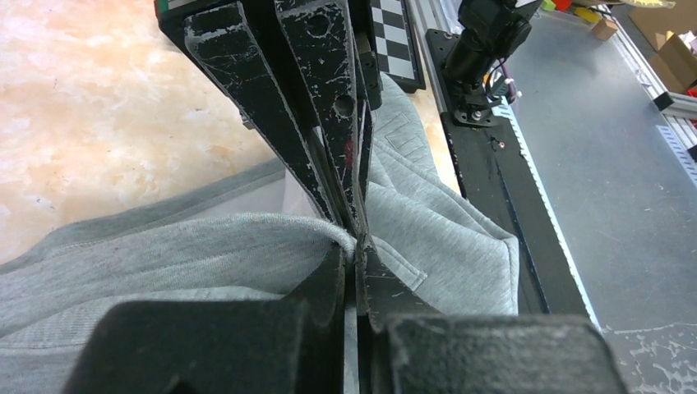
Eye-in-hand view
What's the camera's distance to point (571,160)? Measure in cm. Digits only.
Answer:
53
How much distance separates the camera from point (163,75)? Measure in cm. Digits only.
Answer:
38
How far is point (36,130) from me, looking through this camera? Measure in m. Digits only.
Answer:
0.31
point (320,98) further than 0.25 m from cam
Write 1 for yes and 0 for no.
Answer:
0
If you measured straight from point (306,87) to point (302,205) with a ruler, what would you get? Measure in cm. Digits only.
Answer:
21
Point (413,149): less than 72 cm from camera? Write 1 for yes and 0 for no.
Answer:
1
